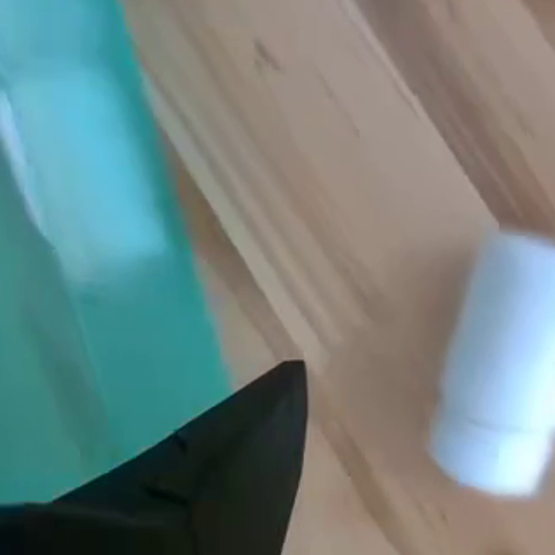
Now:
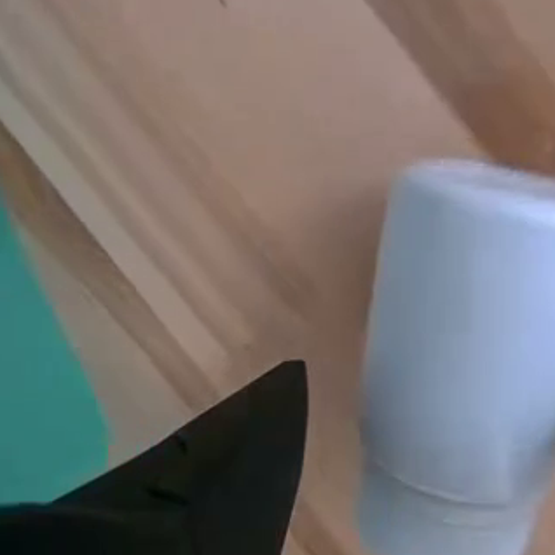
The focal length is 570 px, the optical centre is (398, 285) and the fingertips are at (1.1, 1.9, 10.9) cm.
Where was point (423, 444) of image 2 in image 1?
[483, 392]
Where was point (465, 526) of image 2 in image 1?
[502, 444]
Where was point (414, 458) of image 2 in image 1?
[475, 402]
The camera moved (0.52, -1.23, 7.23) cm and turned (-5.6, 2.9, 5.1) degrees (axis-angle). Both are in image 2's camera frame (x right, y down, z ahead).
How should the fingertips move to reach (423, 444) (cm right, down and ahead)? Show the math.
Match in image 1: (483, 392)
Lens distortion: small
Without the rotation = (483, 392) rotated by (5.6, -2.9, -5.1) degrees = (459, 328)
Shift in y = 328 - 444 = -116 px
Pixels from centre = 328 - 285 = 43 px
Depth = (focal length * move down - pixels from centre * move ahead) / shift = (570 * (-1.23) - 43 * 7.23) / (-116) = (-701.1 - 310.89) / (-116) = -1011.99 / (-116) = 8.7 cm
Right of the camera = (x - centre x) * depth / focal length = (423 - 398) * 8.7 / 570 = 0.4 cm
Down from the camera = (y - centre y) * depth / focal length = (444 - 285) * 8.7 / 570 = 2.4 cm
From the fingertips = (right, down, depth) - fingertips = (0.4, 2.4, 8.7) - (1.1, 1.9, 10.9) = (-0.7, 0.5, -2.2) cm
If I closed now, would that point be between the fingertips? yes
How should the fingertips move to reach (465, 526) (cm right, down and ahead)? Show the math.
Match in image 1: (502, 444)
Lens distortion: small
Without the rotation = (502, 444) rotated by (5.6, -2.9, -5.1) degrees = (481, 376)
Shift in y = 376 - 526 = -150 px
Pixels from centre = 376 - 285 = 91 px
Depth = (focal length * move down - pixels from centre * move ahead) / shift = (570 * (-1.23) - 91 * 7.23) / (-150) = (-701.1 - 657.93) / (-150) = -1359.03 / (-150) = 9.1 cm
Right of the camera = (x - centre x) * depth / focal length = (465 - 398) * 9.1 / 570 = 1.1 cm
Down from the camera = (y - centre y) * depth / focal length = (526 - 285) * 9.1 / 570 = 3.8 cm
From the fingertips = (right, down, depth) - fingertips = (1.1, 3.8, 9.1) - (1.1, 1.9, 10.9) = (0.0, 1.9, -1.8) cm
If I closed now, would that point be between the fingertips? maybe
